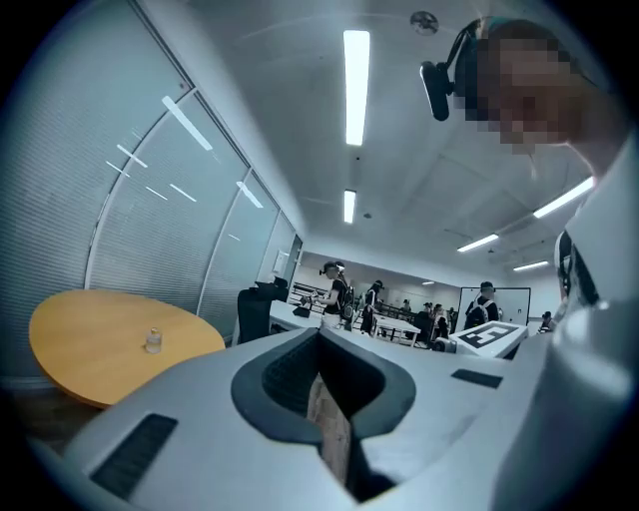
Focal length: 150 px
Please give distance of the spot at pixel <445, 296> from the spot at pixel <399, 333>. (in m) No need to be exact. 2.4
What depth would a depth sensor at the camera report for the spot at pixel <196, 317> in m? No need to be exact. 0.8
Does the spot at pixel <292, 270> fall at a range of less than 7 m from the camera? Yes
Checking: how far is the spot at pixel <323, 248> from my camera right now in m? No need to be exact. 4.5
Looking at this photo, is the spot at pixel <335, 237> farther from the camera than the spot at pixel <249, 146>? Yes
